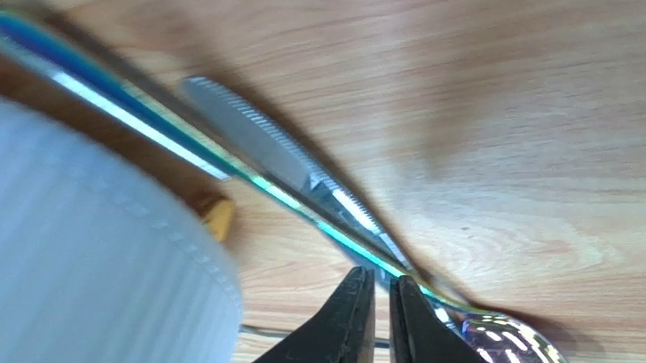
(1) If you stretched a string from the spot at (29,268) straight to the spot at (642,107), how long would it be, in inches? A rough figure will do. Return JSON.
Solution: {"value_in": 5}
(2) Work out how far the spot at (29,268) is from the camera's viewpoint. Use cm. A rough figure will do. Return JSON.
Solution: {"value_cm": 13}
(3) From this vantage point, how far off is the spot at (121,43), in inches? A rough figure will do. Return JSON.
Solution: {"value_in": 5}
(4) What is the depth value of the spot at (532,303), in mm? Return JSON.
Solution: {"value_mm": 176}
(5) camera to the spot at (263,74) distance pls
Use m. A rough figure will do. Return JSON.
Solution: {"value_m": 0.13}
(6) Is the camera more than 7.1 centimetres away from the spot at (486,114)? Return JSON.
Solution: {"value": true}
